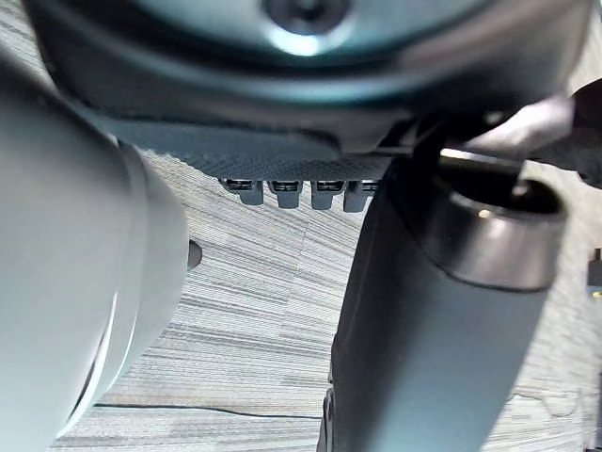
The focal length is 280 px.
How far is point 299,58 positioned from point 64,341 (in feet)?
0.522

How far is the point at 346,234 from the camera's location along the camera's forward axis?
80.7cm

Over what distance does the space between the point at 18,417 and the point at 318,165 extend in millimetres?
160

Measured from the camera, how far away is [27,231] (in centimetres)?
10.4

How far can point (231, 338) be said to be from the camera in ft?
2.069

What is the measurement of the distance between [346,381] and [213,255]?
580 mm

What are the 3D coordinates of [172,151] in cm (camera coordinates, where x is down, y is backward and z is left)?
(-2.0, -6.2, 3.1)

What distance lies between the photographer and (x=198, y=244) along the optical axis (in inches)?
23.11

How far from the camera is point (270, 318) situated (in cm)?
68.0

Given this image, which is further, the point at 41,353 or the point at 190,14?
the point at 41,353

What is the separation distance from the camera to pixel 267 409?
68.1 centimetres

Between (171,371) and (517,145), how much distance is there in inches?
26.31

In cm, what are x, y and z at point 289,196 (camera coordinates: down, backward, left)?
(-2.1, -13.0, 1.1)

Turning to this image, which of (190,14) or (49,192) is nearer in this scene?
(190,14)

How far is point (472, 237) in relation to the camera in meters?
0.045

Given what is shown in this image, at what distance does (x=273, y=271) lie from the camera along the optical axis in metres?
0.683

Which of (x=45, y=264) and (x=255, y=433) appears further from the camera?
(x=255, y=433)

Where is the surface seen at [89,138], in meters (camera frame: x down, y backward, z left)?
(-0.049, -0.136, 0.108)

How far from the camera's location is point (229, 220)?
622 millimetres

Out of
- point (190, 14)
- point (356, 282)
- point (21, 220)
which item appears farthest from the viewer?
point (21, 220)

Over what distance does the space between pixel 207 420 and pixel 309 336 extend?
0.290 metres

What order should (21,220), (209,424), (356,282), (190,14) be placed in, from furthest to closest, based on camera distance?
(209,424) → (21,220) → (356,282) → (190,14)

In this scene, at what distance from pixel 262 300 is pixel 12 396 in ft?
1.859
